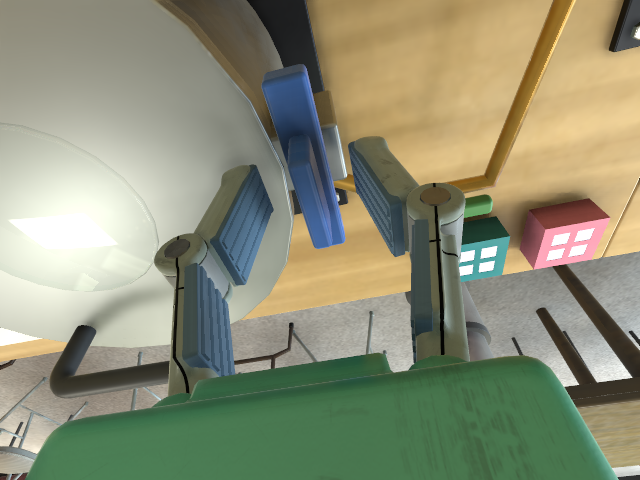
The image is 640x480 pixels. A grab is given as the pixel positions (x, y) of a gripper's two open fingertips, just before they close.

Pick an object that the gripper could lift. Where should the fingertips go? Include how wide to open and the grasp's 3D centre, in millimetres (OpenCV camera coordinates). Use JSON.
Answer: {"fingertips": [[517, 238], [602, 201]], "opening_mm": 90, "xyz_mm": [272, -22, 384]}

